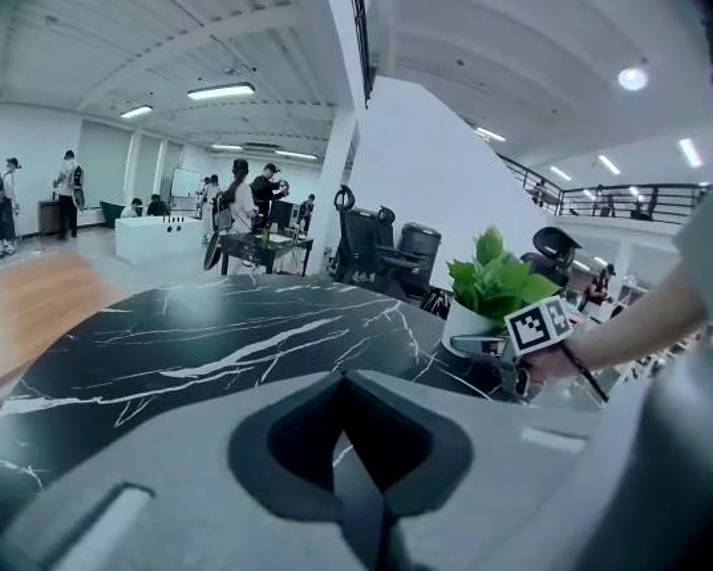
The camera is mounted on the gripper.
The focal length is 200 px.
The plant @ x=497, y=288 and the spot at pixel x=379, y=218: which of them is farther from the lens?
the spot at pixel x=379, y=218
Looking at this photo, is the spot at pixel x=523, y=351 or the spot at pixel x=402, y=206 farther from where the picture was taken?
the spot at pixel x=402, y=206
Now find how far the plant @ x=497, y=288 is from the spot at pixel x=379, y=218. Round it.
about 73 inches
